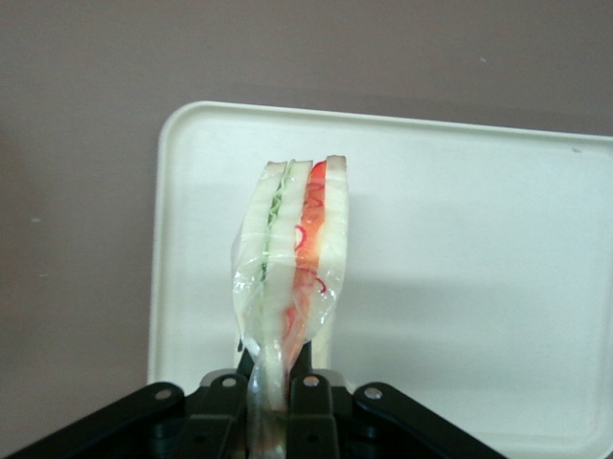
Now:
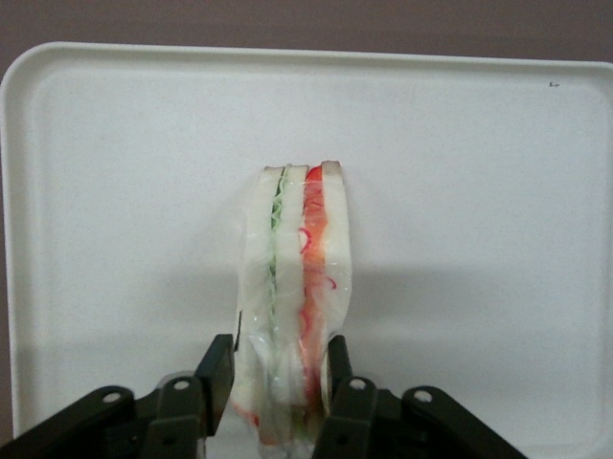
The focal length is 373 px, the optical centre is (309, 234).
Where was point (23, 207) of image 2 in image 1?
[166, 218]
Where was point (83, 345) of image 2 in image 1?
[199, 325]
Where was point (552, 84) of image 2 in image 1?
[575, 150]
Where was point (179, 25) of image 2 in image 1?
[290, 89]
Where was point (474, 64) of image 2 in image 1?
[514, 132]
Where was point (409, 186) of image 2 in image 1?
[455, 223]
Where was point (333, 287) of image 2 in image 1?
moved
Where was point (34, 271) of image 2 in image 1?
[168, 266]
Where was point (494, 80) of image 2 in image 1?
[529, 145]
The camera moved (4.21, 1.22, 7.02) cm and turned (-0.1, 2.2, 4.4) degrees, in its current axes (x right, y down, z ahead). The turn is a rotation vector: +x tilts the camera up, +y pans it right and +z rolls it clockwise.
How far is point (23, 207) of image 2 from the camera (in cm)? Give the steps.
In image 1: (166, 218)
Lens distortion: small
Without the rotation = (166, 218) rotated by (0.1, -2.2, -4.4) degrees = (148, 229)
Shift in x = 148 − 23 = 125 px
Pixels from centre = 148 − 309 = -161 px
Depth = (focal length × move right − pixels from centre × move ahead) ÷ shift = (373 × 4.21 − (-161) × 7.02) ÷ 125 = (1570.33 − (-1130.22)) ÷ 125 = 2700.55 ÷ 125 = 21.6 cm
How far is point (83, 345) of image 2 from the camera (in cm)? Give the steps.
In image 1: (199, 325)
Lens distortion: small
Without the rotation = (199, 325) rotated by (0.1, -2.2, -4.4) degrees = (191, 334)
Shift in x = 191 − 83 = 108 px
Pixels from centre = 191 − 309 = -118 px
Depth = (focal length × move right − pixels from centre × move ahead) ÷ shift = (373 × 4.21 − (-118) × 7.02) ÷ 108 = (1570.33 − (-828.36)) ÷ 108 = 2398.69 ÷ 108 = 22.2 cm
